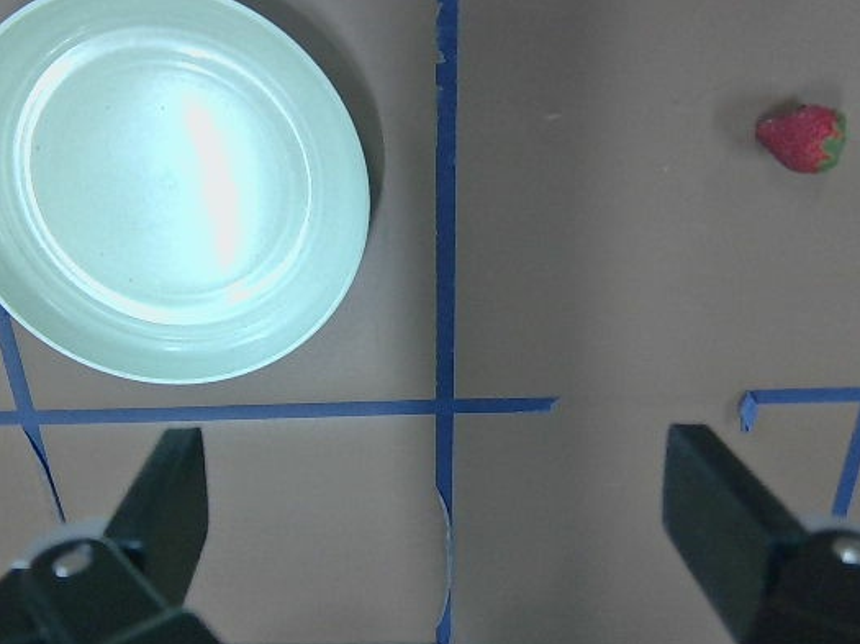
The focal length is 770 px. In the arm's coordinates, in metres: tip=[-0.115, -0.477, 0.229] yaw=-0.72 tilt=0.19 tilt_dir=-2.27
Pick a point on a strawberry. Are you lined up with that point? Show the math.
Strawberry: at (803, 138)
Spot straight below the gripper: (409, 155)
Offset right in the picture ≈ 0.174 m
Offset up in the picture ≈ 0.012 m
Picture right, in the arm's axes = (cos(yaw), sin(yaw)) = (cos(-0.72), sin(-0.72)) = (0.752, -0.659)
Picture up, in the arm's axes = (-sin(yaw), cos(yaw)) = (0.659, 0.752)
Move = offset right × picture right + offset up × picture up = 0.174 × (0.752, -0.659) + 0.012 × (0.659, 0.752) = (0.139, -0.106) m
Goal = tip + move = (-0.115, -0.477) + (0.139, -0.106) = (0.024, -0.583) m
Distance to move = √(0.139² + (-0.106)²) = 0.175 m
Lined up (within 0.02 m)? 0.175 ≥ 0.02, so no
